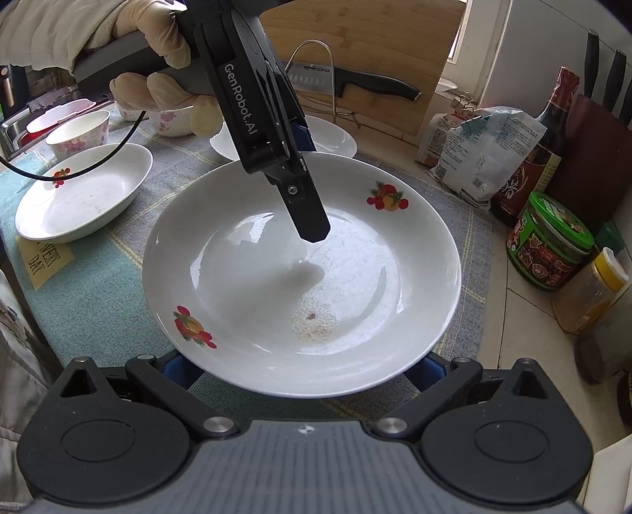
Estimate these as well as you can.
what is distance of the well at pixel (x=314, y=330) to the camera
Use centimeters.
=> 13.9 cm
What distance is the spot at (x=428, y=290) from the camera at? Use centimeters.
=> 13.9 cm
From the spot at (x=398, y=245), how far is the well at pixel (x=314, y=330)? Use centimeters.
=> 7.5 cm
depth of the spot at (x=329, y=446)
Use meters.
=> 0.049 m
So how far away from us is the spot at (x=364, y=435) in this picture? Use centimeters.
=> 5.2 cm
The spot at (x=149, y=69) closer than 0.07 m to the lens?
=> nope
